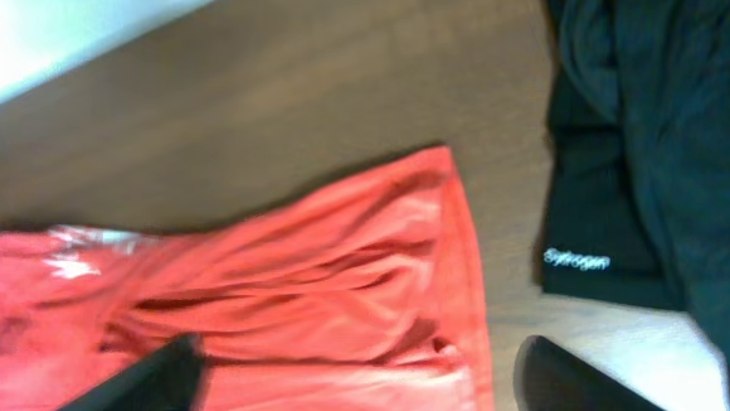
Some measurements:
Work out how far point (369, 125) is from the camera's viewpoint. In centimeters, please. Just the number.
41.1
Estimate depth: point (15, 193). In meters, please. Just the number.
0.536
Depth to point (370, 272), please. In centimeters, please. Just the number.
39.1
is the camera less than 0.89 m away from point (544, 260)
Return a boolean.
True
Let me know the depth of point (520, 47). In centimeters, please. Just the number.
37.4
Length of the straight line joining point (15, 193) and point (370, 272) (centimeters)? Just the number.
50.0
